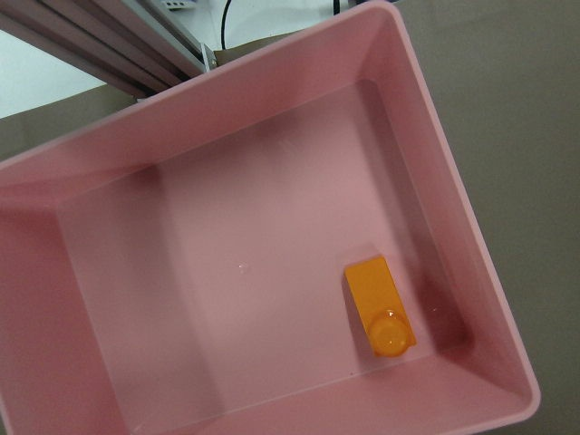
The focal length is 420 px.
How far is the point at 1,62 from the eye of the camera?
509 millimetres

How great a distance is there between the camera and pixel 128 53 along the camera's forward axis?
0.26 meters

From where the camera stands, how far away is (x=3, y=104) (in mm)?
509

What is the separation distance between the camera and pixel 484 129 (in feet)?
1.04

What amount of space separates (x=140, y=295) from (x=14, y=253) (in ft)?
0.33

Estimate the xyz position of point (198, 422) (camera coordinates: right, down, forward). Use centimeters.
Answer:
(-7.9, 17.6, 35.7)

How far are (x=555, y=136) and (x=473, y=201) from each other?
0.246 feet

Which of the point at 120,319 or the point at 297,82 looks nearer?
the point at 297,82

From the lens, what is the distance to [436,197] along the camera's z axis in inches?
10.90

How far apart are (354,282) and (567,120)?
0.648 feet

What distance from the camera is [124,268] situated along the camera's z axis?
367mm

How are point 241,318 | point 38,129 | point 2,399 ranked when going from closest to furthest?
point 2,399 < point 241,318 < point 38,129

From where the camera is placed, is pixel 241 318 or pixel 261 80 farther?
pixel 241 318

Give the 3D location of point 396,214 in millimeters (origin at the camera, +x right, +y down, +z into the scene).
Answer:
(83, -1, 329)

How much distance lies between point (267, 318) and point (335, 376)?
0.07 metres

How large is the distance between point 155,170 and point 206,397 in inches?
7.82

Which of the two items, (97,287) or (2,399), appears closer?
(2,399)

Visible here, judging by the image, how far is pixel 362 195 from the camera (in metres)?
0.33

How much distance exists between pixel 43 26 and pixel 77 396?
0.27 m

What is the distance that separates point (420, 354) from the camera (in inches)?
12.91

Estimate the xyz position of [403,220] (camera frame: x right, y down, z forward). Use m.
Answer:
(0.088, 0.004, 0.328)

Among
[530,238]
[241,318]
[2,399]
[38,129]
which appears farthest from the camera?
[38,129]

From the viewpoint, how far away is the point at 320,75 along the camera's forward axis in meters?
0.30
